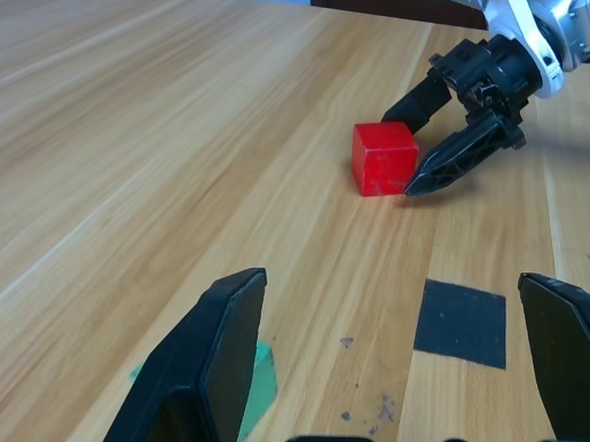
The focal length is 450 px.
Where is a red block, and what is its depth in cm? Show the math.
Position in the image: (384, 147)
Edges: (385, 123), (385, 194)
Apparent size = 194 - 123 = 71 px
Actual size ≈ 5.2 cm
Depth = focal length × actual size / apparent size = 450 × 5.2 / 71 = 33.0 cm
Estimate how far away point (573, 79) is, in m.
0.538
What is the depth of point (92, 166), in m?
0.342
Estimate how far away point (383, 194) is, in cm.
33.7
